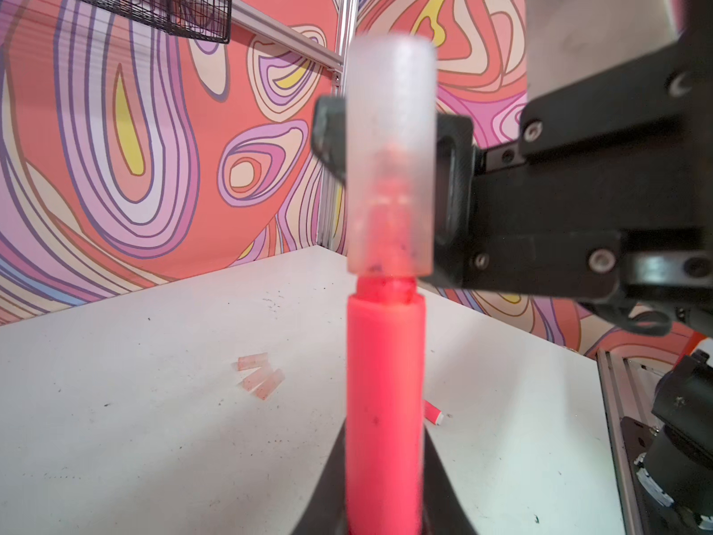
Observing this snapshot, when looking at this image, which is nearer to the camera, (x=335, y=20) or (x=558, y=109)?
(x=558, y=109)

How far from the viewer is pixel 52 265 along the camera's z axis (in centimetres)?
48.0

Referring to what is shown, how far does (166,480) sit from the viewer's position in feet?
0.906

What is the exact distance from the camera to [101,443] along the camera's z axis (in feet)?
0.983

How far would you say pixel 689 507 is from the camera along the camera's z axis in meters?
0.269

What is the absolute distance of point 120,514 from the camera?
252mm

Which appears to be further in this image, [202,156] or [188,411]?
[202,156]

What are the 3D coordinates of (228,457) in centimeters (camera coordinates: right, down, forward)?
(-11.9, 16.9, 29.9)

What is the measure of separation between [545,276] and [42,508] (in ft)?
1.240

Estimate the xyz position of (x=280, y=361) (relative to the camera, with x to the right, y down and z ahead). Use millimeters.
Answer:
(-101, 121, 426)

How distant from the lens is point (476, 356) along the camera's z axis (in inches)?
19.35

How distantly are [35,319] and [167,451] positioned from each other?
1.014 feet

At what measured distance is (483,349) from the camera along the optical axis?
511 mm

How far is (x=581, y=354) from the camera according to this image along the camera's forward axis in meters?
0.587

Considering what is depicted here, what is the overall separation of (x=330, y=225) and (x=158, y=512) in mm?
731

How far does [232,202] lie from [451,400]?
56.8 cm

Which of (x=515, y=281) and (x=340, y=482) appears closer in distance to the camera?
(x=340, y=482)
